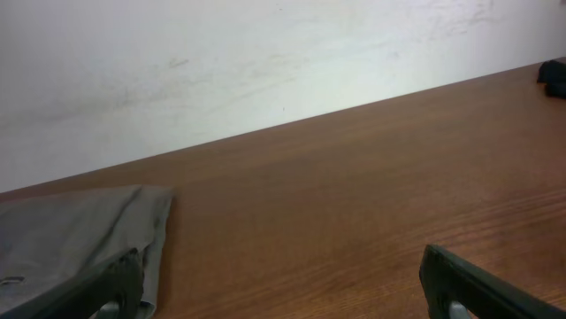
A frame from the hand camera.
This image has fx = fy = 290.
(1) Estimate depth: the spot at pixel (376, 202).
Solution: 371 mm.
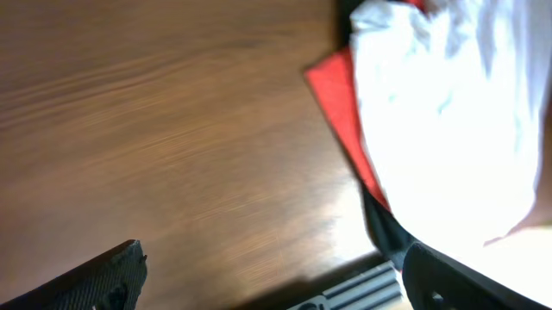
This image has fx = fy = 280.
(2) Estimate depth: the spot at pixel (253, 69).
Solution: 341 mm.
